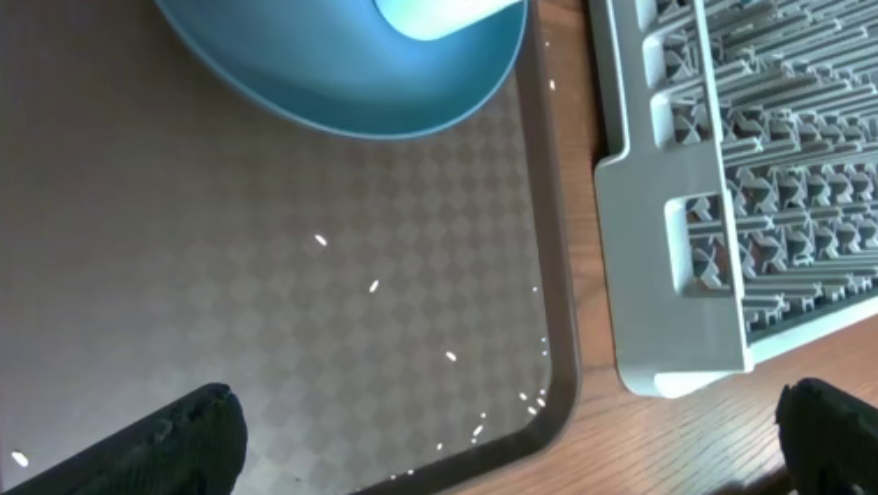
- Compared with the jaws, is the brown tray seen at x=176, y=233 on the left or the right?
= left
- find the forward offset of the brown tray from the fingertips along the gripper's pointing direction
Give it in m. Digits only.
= 0.15
